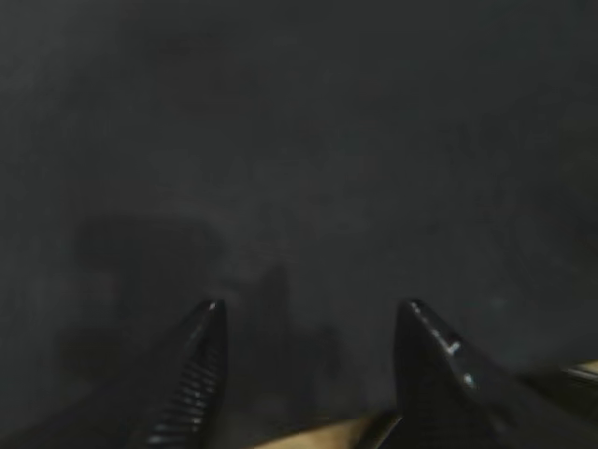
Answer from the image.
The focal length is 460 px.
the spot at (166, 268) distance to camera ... 26.8cm
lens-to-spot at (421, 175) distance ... 28.1cm
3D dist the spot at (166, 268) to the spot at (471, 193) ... 18.6cm
